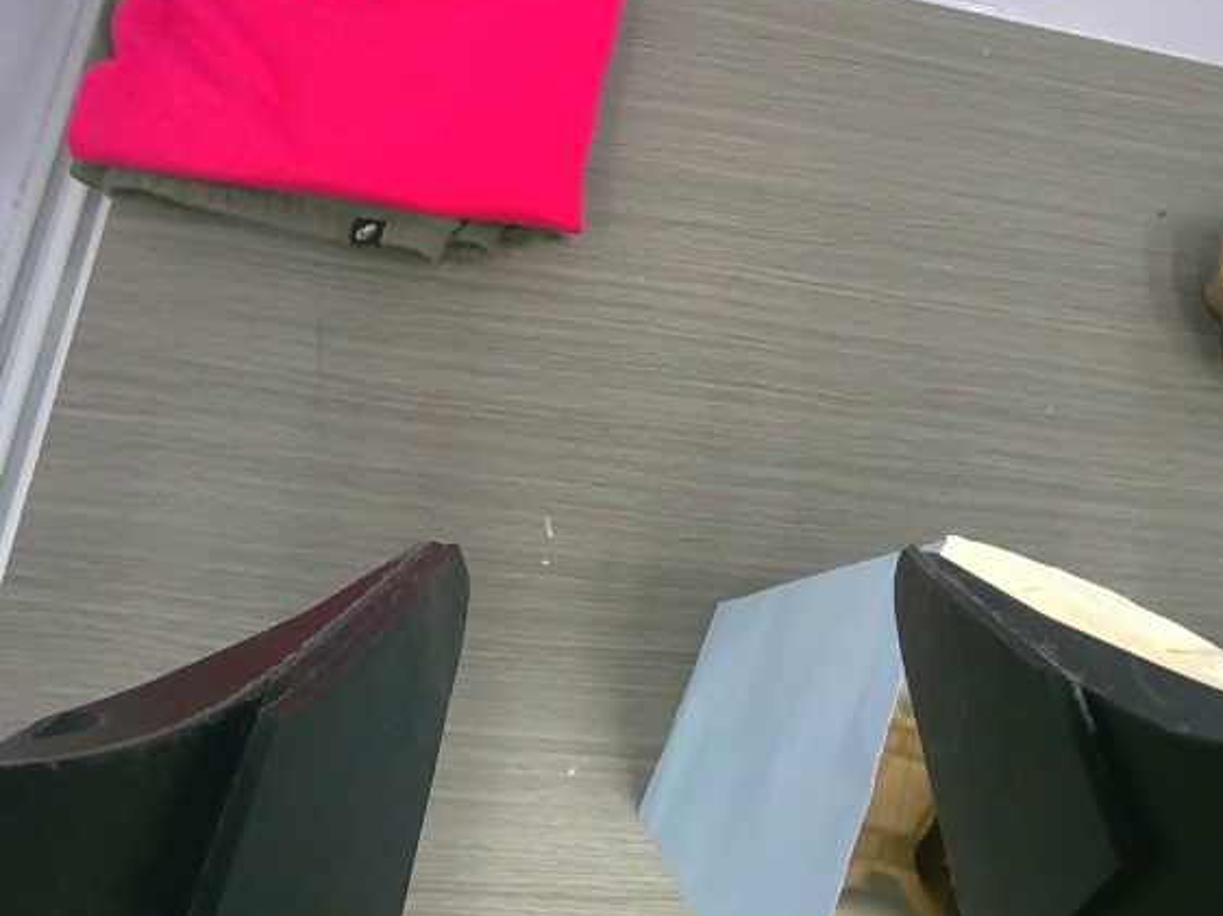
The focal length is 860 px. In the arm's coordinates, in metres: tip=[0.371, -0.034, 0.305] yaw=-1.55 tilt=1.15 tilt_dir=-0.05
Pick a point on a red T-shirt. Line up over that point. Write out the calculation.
Red T-shirt: pixel (431, 88)
Going straight down, the gripper lands at: (591, 652)
Offset right in the image ≈ -0.089 m
Offset up in the image ≈ 0.266 m
Image right, in the arm's axes = (cos(yaw), sin(yaw)) = (cos(-1.55), sin(-1.55)) = (0.021, -1.000)
Image up, in the arm's axes = (-sin(yaw), cos(yaw)) = (1.000, 0.021)
Move = offset right × image right + offset up × image up = -0.089 × (0.021, -1.000) + 0.266 × (1.000, 0.021) = (0.264, 0.095) m
Target = tip + move = (0.371, -0.034) + (0.264, 0.095) = (0.635, 0.061) m
Length of the move = √(0.264² + 0.095²) = 0.281 m
Lined up already (within 0.02 m)? 0.281 ≥ 0.02, so no
